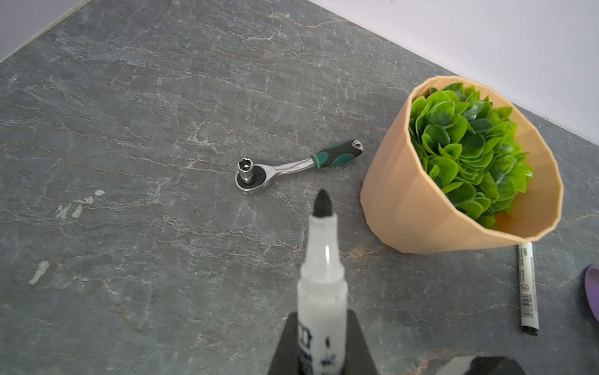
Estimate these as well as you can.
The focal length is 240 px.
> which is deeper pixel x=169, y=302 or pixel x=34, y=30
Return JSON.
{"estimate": "pixel x=34, y=30"}
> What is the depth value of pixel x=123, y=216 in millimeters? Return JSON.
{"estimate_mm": 228}
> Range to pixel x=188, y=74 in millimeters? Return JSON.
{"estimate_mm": 307}
